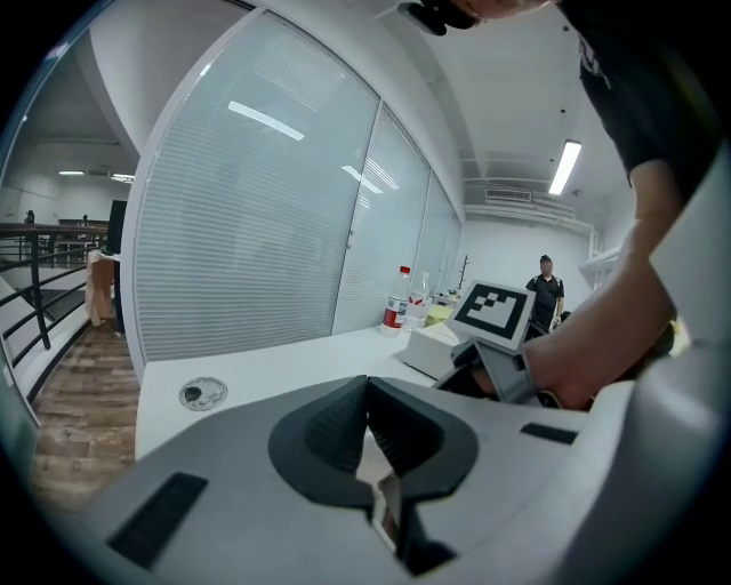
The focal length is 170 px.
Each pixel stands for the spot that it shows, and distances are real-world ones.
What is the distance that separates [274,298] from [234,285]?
221mm

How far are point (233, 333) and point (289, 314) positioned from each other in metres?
0.32

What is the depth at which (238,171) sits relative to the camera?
0.56m

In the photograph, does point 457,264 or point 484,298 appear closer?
point 484,298

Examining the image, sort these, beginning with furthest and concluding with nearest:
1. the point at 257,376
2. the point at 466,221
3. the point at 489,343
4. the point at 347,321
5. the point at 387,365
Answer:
the point at 466,221
the point at 347,321
the point at 387,365
the point at 257,376
the point at 489,343

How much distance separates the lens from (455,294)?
2687 mm

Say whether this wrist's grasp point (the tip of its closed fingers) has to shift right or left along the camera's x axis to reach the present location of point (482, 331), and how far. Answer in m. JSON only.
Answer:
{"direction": "right", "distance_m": 0.090}

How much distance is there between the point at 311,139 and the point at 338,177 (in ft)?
0.91

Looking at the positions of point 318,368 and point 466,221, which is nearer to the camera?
point 318,368

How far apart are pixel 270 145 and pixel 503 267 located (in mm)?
4218

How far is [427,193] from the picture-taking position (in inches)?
74.06

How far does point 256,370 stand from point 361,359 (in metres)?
0.22

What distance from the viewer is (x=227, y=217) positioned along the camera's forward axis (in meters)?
0.59

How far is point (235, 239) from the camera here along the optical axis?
64.3 centimetres

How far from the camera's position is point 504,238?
121.45 inches

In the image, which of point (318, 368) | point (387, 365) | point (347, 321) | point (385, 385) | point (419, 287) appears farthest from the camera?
point (347, 321)

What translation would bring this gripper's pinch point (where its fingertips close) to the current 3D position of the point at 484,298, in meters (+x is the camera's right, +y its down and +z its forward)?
(0.104, -0.048, 0.032)

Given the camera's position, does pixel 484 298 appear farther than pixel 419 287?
No

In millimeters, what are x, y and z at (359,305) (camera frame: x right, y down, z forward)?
(-44, 105, 1378)

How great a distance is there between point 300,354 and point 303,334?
778 millimetres

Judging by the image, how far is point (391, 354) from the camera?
0.42 m

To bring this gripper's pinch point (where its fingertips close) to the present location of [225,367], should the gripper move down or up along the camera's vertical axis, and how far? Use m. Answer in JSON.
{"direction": "down", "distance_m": 0.069}

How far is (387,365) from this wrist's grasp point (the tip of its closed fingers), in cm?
28.8

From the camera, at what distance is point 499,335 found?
4.52 inches

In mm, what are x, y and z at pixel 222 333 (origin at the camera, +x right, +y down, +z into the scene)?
(-681, 194, 676)

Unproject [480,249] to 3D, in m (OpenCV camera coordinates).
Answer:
(2.584, -0.963, 3.384)

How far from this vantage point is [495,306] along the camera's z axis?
131 millimetres
